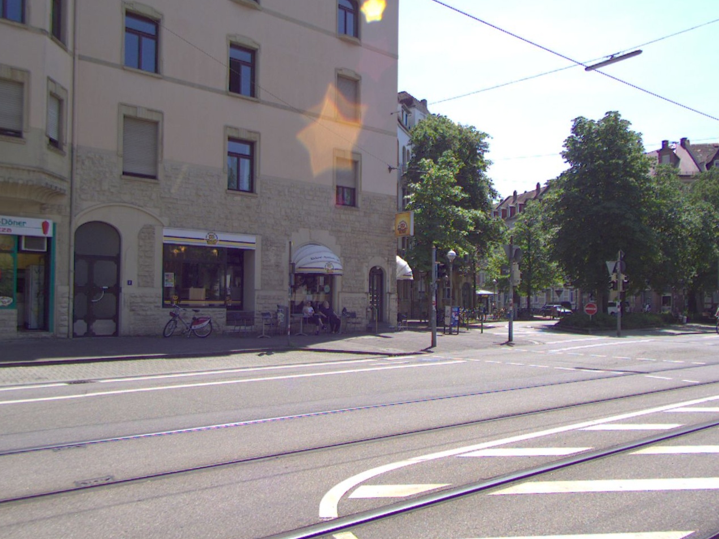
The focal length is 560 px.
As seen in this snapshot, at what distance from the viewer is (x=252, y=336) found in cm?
1783

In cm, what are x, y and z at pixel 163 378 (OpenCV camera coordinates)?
(-363, 192, 994)

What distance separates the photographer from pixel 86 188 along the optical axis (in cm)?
1695

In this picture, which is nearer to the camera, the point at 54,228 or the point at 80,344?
the point at 80,344

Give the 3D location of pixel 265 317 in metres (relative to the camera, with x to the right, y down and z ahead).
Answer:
(-3.64, 1.76, 21.01)

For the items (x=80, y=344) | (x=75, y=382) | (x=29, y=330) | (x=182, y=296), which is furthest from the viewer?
(x=182, y=296)

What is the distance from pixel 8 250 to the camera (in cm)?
1844

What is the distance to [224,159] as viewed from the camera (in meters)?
20.3

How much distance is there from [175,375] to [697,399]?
28.7 ft

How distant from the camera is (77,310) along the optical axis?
55.3ft

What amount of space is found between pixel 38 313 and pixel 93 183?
426 cm

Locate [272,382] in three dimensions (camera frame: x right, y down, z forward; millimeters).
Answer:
(-1492, 1834, 9279)

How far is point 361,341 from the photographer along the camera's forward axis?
60.8 ft

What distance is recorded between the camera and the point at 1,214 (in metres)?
15.2

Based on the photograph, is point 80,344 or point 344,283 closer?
point 80,344

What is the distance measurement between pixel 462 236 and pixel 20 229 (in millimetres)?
27797

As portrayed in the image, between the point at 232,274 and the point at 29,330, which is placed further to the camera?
the point at 232,274

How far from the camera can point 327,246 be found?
22474mm

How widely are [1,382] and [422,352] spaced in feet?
37.0

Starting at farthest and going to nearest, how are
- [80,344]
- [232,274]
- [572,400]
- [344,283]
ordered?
1. [344,283]
2. [232,274]
3. [80,344]
4. [572,400]

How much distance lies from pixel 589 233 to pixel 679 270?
526 inches

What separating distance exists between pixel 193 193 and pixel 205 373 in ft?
33.7

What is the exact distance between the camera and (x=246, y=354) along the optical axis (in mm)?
14574
